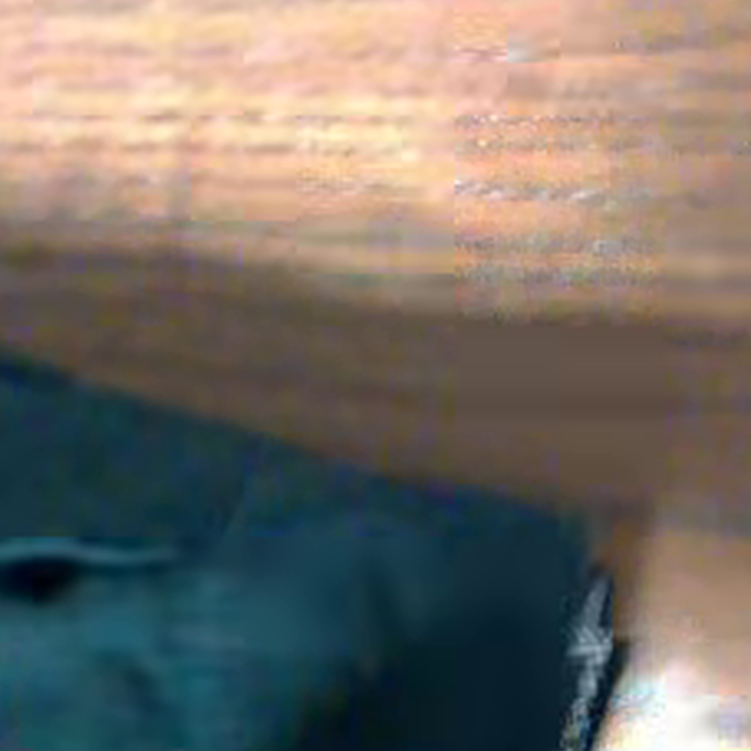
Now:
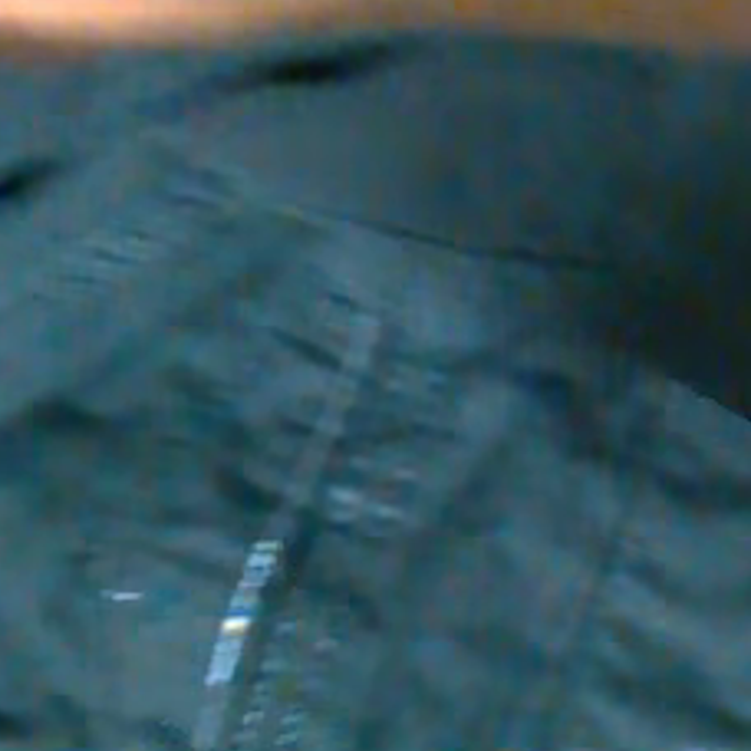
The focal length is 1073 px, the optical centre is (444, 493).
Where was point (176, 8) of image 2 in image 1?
out of view
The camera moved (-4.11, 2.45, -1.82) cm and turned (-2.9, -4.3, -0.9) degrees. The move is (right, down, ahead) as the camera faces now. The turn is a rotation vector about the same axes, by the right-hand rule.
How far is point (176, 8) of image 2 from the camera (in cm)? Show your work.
Match in image 1: out of view, so can't triangulate
Depth ≈ 21.9 cm
